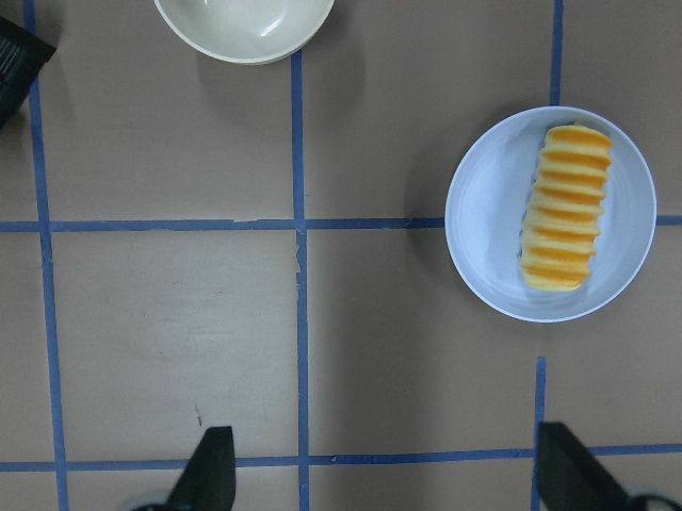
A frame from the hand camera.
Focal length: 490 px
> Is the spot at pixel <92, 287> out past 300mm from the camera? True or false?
true
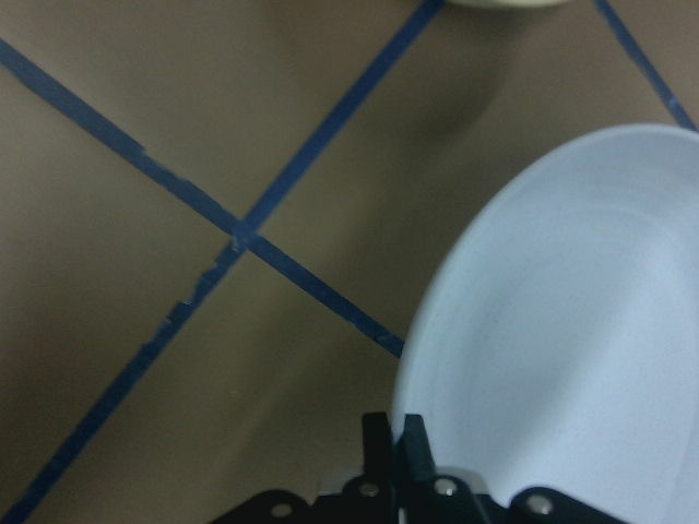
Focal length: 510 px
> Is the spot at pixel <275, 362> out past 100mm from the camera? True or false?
true
